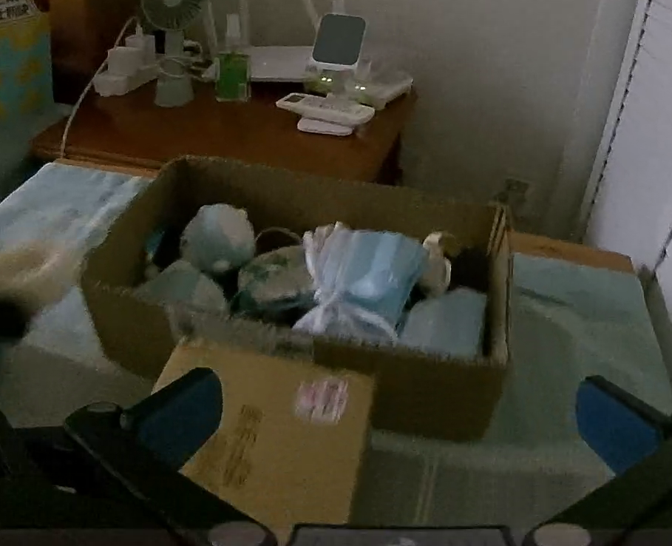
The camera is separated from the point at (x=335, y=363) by 25.0 centimeters.
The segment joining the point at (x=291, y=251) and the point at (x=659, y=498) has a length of 30.0 centimeters.
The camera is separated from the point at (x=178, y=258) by 35.0 centimeters.
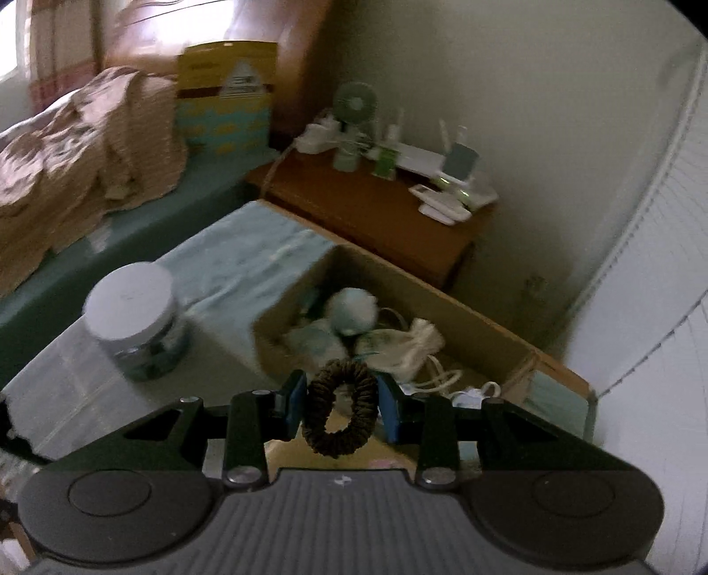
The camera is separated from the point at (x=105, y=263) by 51.6 centimeters.
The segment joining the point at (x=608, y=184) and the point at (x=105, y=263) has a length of 111.1 centimeters.
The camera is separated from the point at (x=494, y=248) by 85.7 centimeters.
